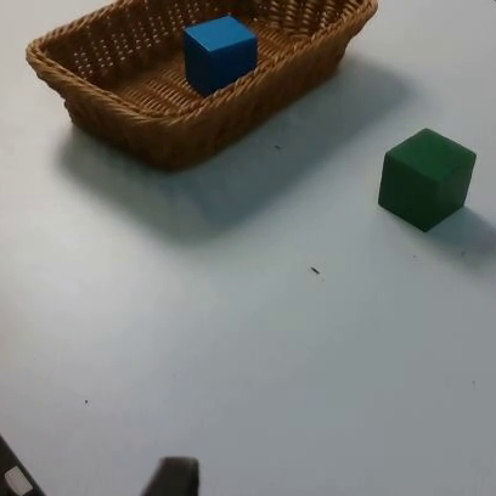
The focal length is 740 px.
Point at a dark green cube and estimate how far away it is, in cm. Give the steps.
Location: (427, 170)
Endpoints: (405, 219), (445, 138)
Size in pixels = √((445 - 405)² + (219 - 138)²) = 90 px
Actual size ≈ 6.7 cm
Distance from the camera = focal length · actual size / size in pixels = 740 · 6.7 / 90 = 55.1 cm
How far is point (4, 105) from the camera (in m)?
0.713
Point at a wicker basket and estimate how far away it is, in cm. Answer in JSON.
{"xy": [113, 63], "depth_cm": 71.7}
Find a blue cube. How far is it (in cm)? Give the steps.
Location: (221, 48)
Endpoints: (185, 67), (253, 33)
Size in pixels = √((253 - 185)² + (67 - 33)²) = 76 px
Actual size ≈ 7.0 cm
Distance from the camera = focal length · actual size / size in pixels = 740 · 7.0 / 76 = 68.2 cm
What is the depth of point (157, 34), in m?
0.743
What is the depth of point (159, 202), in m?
0.611
